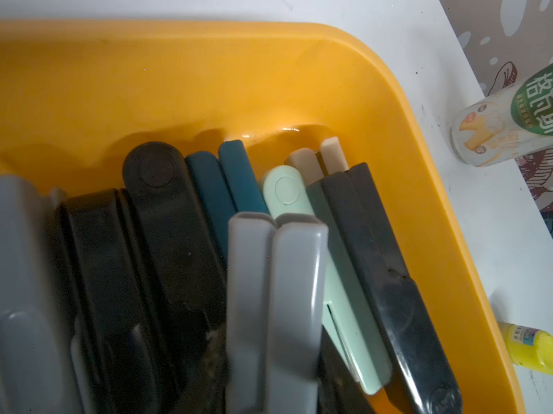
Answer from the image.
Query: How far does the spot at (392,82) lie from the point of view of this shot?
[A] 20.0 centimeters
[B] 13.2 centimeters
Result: [B]
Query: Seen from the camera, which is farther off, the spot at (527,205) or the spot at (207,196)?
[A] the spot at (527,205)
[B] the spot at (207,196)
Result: [A]
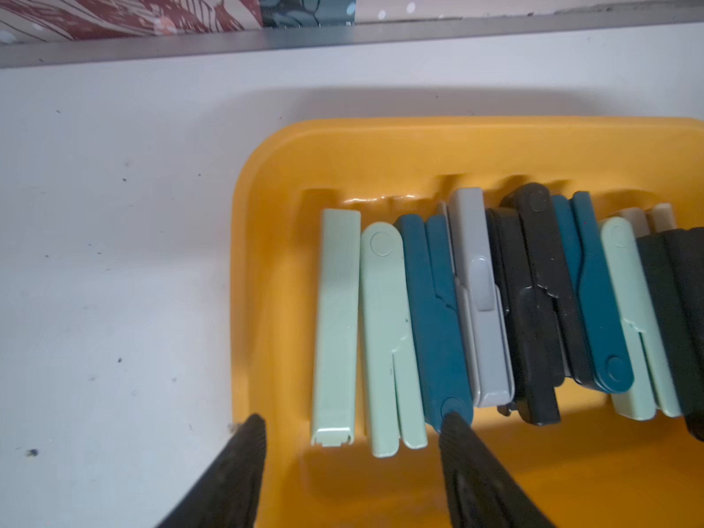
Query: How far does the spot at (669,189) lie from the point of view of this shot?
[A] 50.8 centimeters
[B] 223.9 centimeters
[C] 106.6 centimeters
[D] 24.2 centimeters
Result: [D]
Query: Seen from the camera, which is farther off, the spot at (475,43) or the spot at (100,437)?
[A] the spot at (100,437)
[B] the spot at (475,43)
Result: [B]
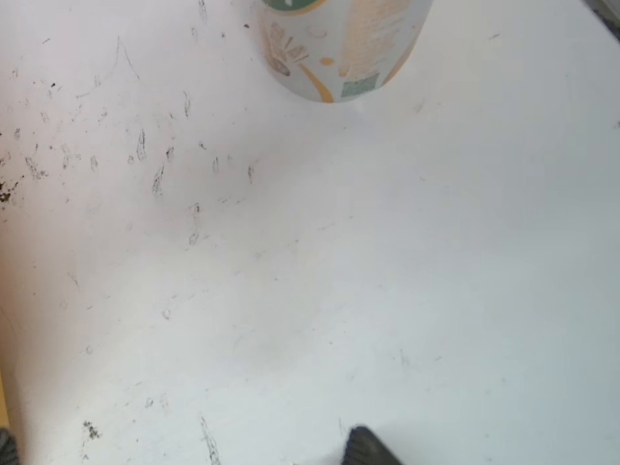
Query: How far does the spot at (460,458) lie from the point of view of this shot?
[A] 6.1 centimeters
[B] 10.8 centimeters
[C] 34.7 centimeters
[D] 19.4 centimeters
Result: [D]
